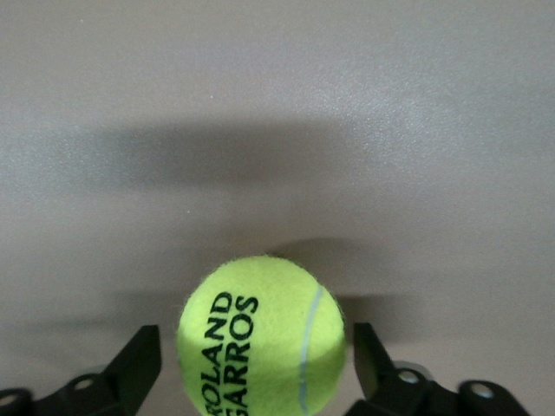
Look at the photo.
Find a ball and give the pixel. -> x=261, y=333
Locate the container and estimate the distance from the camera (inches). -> I don't see the container anywhere in the frame.
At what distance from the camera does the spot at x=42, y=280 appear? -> 6.8 inches.
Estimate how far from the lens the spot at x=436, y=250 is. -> 6.1 inches.
